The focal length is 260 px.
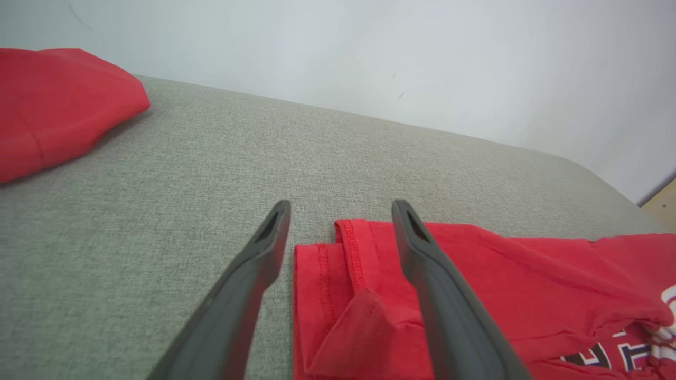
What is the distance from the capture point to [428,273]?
7.2 cm

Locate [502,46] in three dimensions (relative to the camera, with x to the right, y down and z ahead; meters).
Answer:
(0.339, -0.279, 0.517)

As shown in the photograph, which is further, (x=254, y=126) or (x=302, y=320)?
(x=254, y=126)

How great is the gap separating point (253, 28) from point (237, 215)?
0.381 meters

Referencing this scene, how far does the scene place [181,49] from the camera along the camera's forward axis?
16.44 inches

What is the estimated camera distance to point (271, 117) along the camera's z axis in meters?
0.285

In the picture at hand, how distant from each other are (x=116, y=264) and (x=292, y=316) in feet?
0.299

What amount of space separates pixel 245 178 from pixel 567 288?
266 mm

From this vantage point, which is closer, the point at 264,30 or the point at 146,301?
the point at 146,301

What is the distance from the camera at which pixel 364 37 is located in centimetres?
46.1

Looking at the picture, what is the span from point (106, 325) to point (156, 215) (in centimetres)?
6.1

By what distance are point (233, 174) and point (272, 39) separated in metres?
0.341

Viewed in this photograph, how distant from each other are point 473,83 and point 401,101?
6.50 inches

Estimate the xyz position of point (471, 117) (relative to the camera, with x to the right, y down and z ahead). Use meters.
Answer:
(0.318, -0.154, 0.609)

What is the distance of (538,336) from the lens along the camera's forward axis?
6.32 inches

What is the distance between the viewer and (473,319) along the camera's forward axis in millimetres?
58

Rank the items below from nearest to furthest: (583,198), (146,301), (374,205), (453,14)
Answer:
(146,301), (374,205), (583,198), (453,14)

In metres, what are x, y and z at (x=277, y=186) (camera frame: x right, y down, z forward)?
(-0.045, 0.003, 0.195)

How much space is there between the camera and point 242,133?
0.240 m

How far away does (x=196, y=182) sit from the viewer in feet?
0.580

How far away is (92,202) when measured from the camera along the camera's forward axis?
145mm

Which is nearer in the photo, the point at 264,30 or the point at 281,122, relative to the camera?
the point at 281,122

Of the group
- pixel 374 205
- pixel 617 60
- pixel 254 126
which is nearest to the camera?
pixel 374 205
